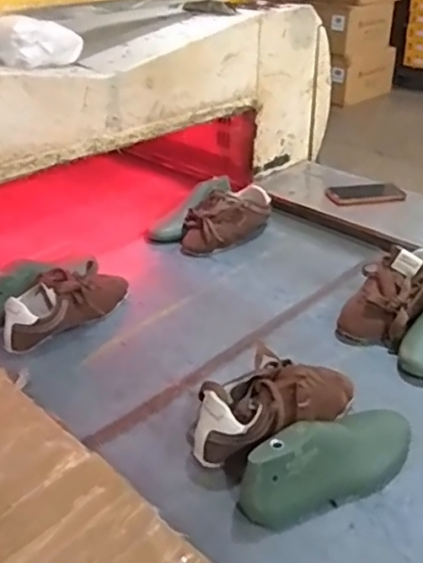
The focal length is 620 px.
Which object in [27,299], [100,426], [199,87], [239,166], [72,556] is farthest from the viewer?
[239,166]

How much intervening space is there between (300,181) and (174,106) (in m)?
0.515

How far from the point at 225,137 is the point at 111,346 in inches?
28.20

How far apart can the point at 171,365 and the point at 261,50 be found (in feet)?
2.592

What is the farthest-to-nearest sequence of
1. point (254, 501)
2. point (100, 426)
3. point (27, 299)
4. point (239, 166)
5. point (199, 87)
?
point (239, 166) > point (199, 87) > point (27, 299) > point (100, 426) > point (254, 501)

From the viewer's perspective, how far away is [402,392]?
92.7cm

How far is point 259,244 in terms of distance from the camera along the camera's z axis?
4.310 feet

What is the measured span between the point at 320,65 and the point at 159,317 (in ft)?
2.899

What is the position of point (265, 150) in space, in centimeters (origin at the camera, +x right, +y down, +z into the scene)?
(13.3, -33.1, 151.7)

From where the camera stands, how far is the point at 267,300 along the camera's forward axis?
1126 mm

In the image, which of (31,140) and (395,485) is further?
(31,140)

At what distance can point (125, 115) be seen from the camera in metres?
1.137

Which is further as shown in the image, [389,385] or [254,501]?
[389,385]

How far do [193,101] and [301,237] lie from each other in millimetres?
380

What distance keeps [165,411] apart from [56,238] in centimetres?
66.0

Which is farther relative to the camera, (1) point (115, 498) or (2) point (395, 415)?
(2) point (395, 415)

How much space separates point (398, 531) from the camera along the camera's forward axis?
731 millimetres

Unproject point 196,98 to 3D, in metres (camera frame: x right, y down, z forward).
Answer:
(-0.032, -0.392, 1.272)

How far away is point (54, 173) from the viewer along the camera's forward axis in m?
1.658

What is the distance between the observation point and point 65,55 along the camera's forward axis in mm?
1065

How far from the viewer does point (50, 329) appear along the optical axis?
3.221ft

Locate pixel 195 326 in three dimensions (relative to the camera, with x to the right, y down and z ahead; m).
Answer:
(-0.028, 0.071, 1.058)

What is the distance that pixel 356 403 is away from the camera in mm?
905
